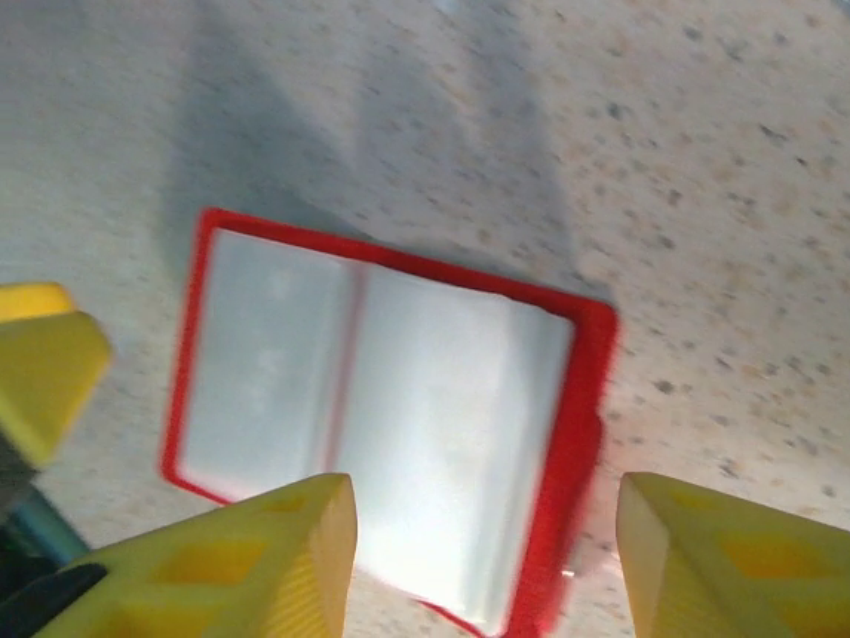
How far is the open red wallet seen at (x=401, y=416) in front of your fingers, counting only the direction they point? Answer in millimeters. Estimated 78 millimeters.
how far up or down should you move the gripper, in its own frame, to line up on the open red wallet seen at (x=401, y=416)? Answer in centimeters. You'd move 4.5 centimeters down.
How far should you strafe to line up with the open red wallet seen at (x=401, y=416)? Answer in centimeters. My estimate is 2.6 centimeters to the left.
